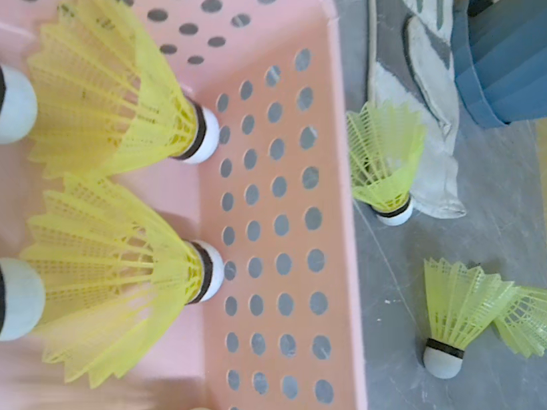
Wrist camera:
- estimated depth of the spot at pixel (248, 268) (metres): 0.192
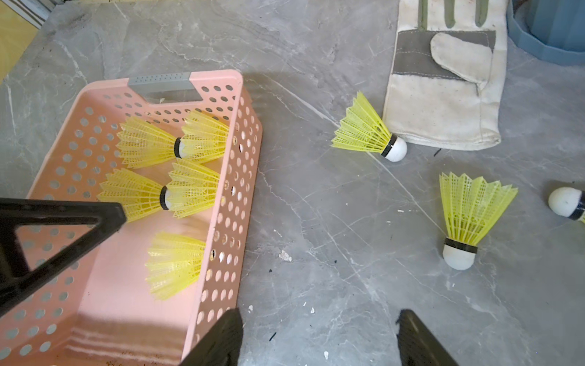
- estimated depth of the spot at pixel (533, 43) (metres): 0.273
